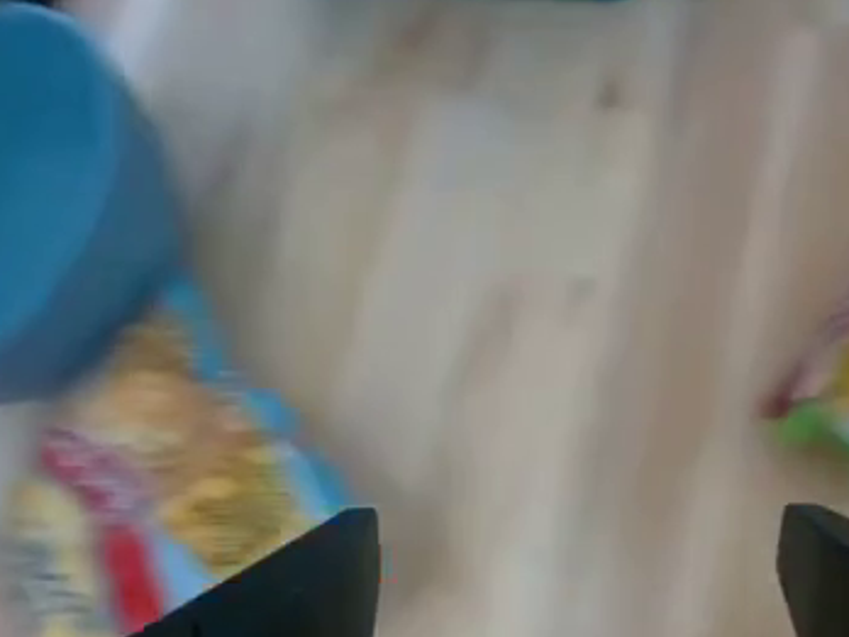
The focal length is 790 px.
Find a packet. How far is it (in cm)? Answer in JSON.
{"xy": [169, 486], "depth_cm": 22.4}
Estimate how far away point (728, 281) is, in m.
0.247
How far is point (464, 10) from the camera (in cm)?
31.3
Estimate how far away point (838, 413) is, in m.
0.198
